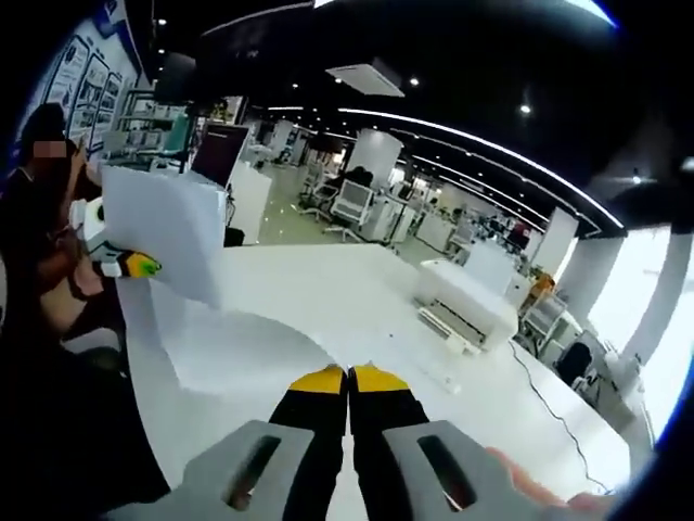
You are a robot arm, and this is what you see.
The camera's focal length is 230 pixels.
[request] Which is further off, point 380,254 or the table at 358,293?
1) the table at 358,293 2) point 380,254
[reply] 2) point 380,254
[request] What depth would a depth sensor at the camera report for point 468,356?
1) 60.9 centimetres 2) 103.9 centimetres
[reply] 1) 60.9 centimetres
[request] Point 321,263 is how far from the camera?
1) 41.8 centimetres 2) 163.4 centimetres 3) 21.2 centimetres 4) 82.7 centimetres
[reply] 4) 82.7 centimetres
